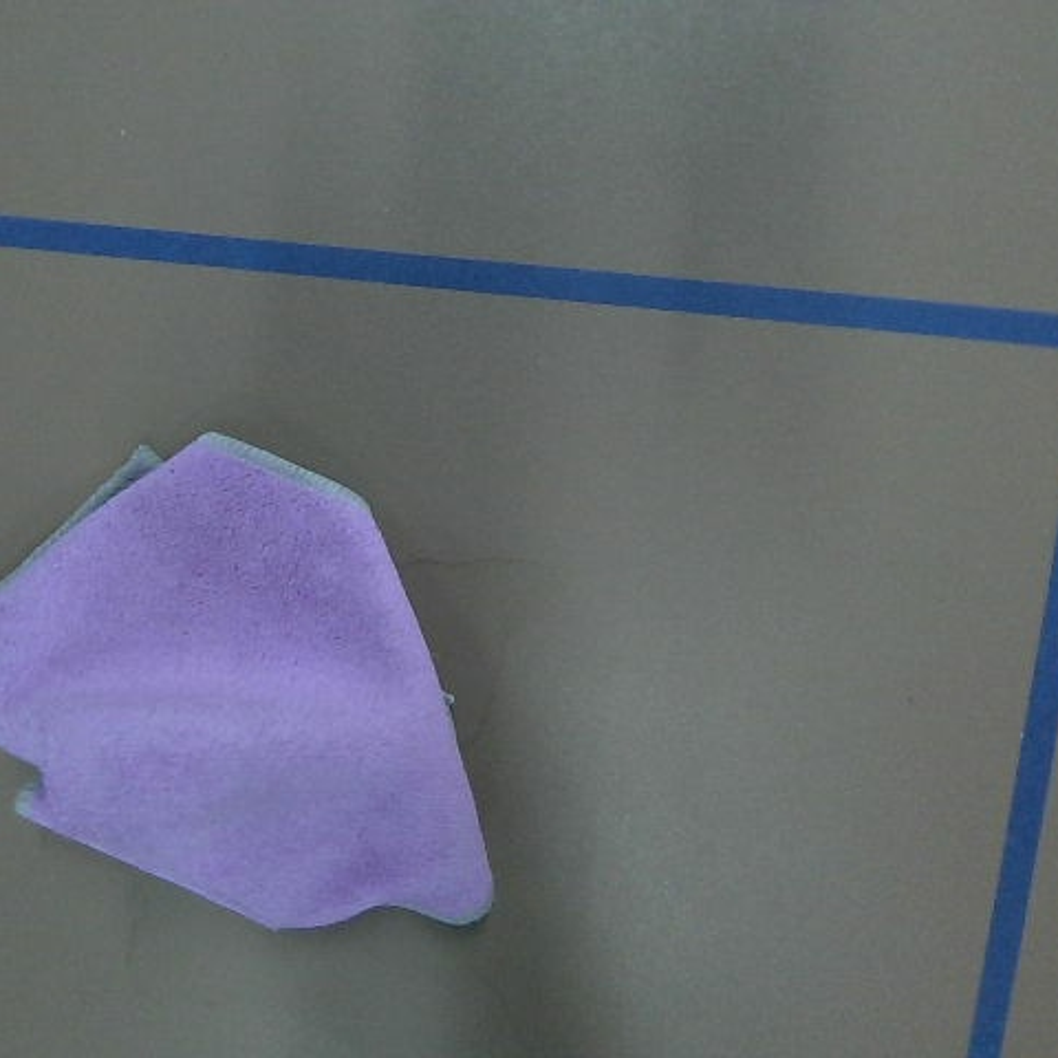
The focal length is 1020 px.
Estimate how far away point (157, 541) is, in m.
0.325
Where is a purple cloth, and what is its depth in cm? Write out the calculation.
Location: (208, 666)
Opposite edges: (124, 490), (303, 926)
Size in pixels = √((303 − 124)² + (926 − 490)²) = 471 px
True size ≈ 15.0 cm
Depth = focal length × true size ÷ size in pixels = 1020 × 15.0 ÷ 471 = 32.5 cm
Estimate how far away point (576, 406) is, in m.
0.327
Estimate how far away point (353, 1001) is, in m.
0.349
